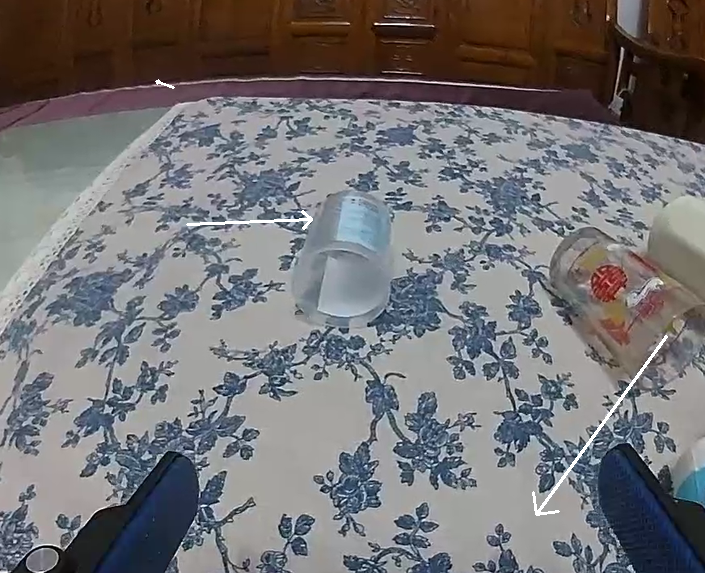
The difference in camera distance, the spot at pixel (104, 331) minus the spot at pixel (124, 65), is -97.5cm.
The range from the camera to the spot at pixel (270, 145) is 54.4cm.
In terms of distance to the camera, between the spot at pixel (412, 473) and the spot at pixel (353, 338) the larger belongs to the spot at pixel (353, 338).
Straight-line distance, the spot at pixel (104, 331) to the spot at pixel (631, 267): 33.8cm.
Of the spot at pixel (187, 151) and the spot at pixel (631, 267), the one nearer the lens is the spot at pixel (631, 267).
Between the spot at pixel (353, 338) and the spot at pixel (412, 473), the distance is 9.9cm.
